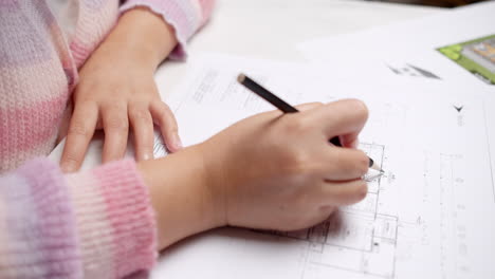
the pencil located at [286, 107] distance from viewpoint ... 20.7 in
